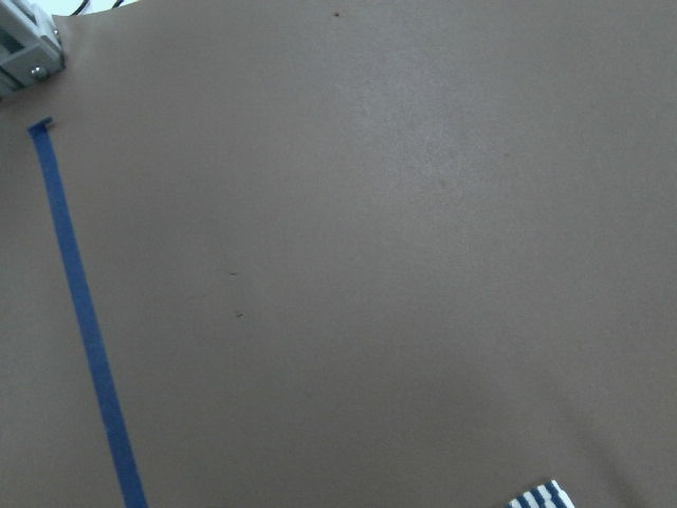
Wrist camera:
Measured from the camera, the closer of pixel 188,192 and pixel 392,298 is pixel 392,298.
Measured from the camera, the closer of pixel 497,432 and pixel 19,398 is pixel 497,432.
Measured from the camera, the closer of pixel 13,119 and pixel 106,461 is pixel 106,461.
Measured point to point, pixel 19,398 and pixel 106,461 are 59 mm apart.
